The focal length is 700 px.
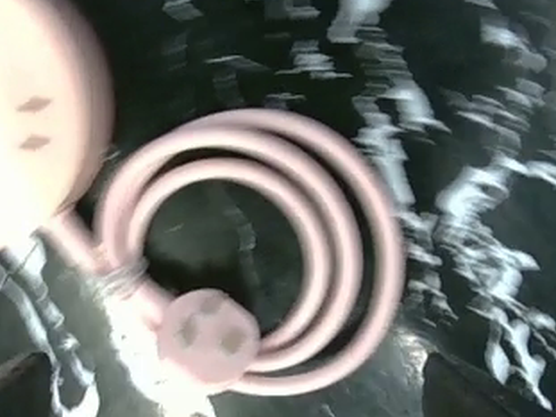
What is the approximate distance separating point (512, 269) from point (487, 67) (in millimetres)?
75

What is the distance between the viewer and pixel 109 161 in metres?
0.27

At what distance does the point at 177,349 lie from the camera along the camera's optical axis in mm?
247

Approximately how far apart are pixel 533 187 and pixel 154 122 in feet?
0.46

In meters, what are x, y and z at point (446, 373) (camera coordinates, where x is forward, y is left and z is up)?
(0.135, -0.033, -0.032)

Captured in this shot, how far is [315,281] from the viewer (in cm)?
26.3

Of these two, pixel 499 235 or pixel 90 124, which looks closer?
pixel 90 124

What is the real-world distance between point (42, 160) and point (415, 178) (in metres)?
0.13

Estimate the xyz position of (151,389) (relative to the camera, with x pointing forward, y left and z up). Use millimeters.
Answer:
(285, 53, -75)

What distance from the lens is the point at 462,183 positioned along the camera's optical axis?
0.857 ft

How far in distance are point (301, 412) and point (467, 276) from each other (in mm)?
86

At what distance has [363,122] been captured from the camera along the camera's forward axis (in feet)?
0.85

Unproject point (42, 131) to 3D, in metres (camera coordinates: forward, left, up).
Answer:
(0.236, 0.080, 0.026)

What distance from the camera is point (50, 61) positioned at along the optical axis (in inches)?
9.10

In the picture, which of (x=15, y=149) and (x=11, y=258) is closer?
(x=15, y=149)

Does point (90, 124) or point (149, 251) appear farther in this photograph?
point (149, 251)

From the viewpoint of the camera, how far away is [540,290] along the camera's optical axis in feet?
0.88

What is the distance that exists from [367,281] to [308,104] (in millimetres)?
70

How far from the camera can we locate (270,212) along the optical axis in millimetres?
267

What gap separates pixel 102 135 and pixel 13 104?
0.109 feet

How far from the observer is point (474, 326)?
27.2cm
